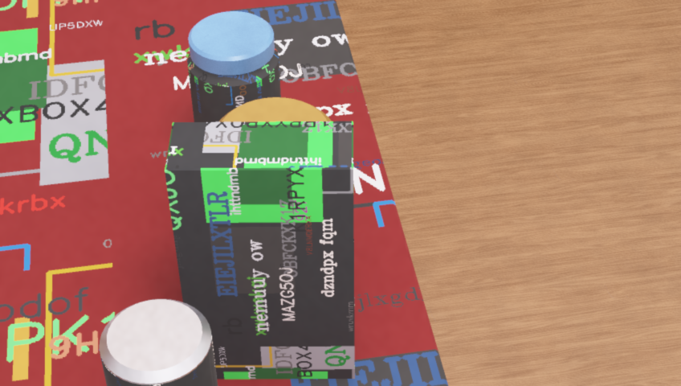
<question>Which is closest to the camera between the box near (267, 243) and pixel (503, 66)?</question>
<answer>box near (267, 243)</answer>
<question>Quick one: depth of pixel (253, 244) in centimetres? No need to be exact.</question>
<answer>67</answer>
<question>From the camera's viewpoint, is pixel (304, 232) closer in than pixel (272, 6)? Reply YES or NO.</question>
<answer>YES</answer>
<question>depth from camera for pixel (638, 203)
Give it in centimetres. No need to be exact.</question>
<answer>214</answer>
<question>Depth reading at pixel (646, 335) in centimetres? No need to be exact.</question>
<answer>192</answer>
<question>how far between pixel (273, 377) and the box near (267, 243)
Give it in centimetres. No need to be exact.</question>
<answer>11</answer>
